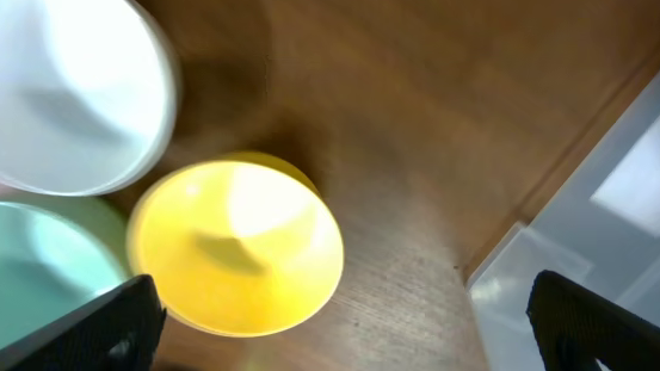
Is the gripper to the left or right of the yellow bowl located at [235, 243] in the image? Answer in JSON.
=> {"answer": "right"}
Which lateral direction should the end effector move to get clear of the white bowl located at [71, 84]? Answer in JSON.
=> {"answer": "right"}
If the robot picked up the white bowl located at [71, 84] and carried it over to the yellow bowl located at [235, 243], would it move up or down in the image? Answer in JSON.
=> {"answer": "down"}
